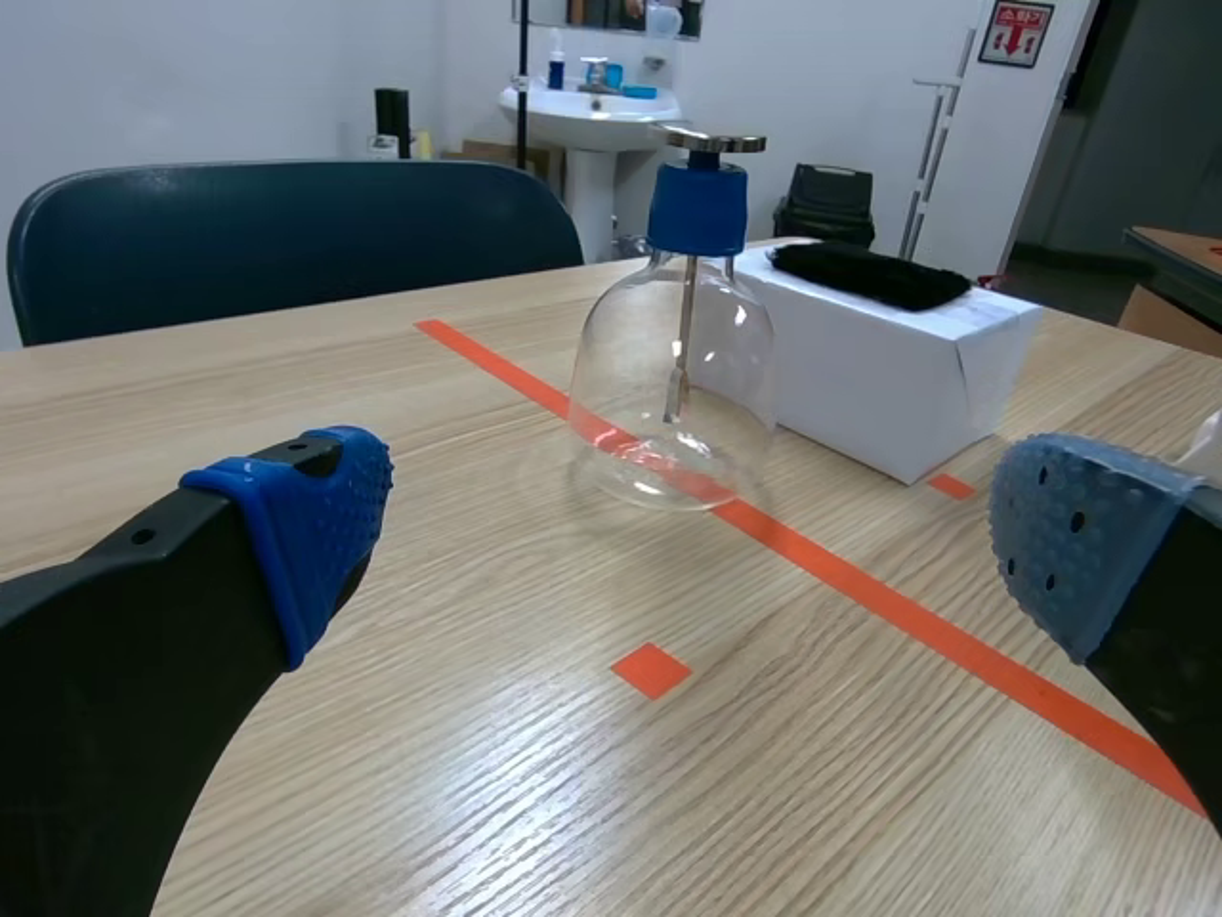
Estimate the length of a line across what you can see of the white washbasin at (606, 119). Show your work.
True size ≈ 36.9 cm
Edge pixels: (528, 116), (658, 122)
Size in the image = √((658 − 528)² + (122 − 116)²) = 130 px
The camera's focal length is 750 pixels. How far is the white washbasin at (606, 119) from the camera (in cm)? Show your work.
Distance = focal length × true size ÷ size in the image = 750 × 36.9 ÷ 130 = 212.9 cm
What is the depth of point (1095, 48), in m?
3.944
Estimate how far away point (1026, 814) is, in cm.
21.9
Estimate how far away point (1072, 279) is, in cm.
391.7
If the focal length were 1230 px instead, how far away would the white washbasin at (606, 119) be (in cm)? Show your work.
Distance = focal length × true size ÷ size in the image = 1230 × 36.9 ÷ 130 = 349.1 cm
